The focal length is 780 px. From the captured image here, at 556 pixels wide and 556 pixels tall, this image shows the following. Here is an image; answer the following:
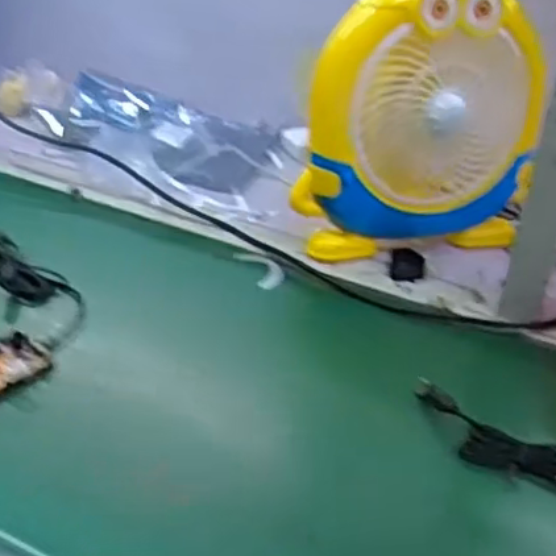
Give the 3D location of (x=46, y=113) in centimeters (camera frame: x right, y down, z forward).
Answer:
(-27.9, -19.8, 94.9)

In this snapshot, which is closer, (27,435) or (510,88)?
(27,435)

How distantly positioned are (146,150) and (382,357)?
1.290 feet

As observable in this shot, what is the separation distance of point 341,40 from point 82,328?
34.6 cm

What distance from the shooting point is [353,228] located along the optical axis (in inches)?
30.46

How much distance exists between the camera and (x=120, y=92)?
104.5 cm

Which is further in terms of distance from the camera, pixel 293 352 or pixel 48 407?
pixel 293 352

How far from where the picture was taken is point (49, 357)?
0.615m

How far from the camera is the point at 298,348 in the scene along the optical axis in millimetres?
708

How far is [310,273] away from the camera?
757 mm

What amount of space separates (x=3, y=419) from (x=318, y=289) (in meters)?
0.309

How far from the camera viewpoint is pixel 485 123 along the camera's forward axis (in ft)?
2.533

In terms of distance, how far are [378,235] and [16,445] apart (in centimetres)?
40.1

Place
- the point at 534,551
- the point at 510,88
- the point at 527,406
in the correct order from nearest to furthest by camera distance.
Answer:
the point at 534,551 < the point at 527,406 < the point at 510,88

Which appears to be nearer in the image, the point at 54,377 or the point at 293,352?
the point at 54,377

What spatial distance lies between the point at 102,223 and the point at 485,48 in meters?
0.413

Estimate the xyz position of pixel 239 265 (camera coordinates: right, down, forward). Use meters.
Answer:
(-0.038, -0.012, 0.758)

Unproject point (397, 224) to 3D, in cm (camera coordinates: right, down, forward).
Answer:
(12.0, -5.4, 78.7)

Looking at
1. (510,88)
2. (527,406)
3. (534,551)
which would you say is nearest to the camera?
(534,551)

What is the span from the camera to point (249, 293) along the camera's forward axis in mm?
733

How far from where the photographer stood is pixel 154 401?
0.618 metres

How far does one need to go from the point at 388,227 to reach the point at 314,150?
0.362ft

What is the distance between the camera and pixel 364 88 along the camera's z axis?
71.3cm
